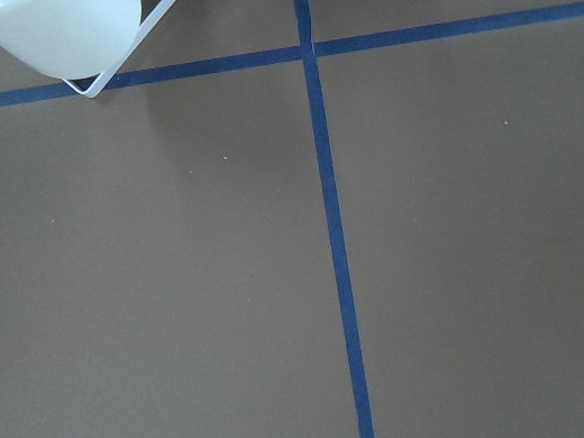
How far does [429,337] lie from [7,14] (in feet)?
1.00

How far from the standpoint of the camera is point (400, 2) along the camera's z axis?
349 millimetres

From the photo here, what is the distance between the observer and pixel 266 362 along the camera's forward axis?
36.2 cm

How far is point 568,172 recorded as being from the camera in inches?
13.90

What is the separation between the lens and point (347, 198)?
0.36 m

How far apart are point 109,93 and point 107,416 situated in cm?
22.2

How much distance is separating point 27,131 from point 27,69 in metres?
0.04

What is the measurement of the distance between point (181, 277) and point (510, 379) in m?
0.23

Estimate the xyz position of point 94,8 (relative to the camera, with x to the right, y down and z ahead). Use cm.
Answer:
(-8.8, -9.4, 22.9)

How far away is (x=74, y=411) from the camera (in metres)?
0.37

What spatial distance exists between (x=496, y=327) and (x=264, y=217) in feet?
0.57

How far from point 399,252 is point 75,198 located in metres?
0.23

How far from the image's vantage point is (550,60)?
34.9 centimetres

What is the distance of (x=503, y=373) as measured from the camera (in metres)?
0.36

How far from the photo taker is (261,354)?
0.36 metres

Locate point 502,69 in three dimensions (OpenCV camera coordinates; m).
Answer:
(0.142, -0.101, 0.350)

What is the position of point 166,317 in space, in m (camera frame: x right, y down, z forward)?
(-0.086, 0.067, 0.362)

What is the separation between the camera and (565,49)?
0.35 metres
